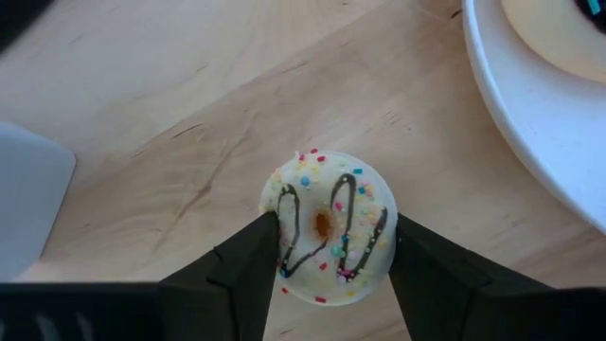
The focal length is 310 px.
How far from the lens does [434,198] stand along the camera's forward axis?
10.8 cm

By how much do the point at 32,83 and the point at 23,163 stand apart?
0.113 ft

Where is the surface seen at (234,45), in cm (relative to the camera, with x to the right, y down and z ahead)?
(-2.6, -4.8, 11.4)

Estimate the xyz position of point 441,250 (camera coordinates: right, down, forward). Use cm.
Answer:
(3.3, 1.8, 7.4)

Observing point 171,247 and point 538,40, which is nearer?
point 538,40

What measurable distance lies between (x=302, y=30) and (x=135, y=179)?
0.276 feet

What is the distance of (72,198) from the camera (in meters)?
0.119

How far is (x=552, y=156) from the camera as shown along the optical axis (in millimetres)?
99

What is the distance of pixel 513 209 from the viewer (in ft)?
0.346

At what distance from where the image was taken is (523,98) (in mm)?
100

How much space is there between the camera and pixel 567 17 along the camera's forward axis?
8.0cm

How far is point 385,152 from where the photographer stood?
109 mm

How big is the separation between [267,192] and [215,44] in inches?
2.40

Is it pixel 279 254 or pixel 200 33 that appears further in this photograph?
pixel 200 33

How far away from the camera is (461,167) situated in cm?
10.7

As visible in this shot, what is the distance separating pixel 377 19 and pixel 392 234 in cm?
7.6
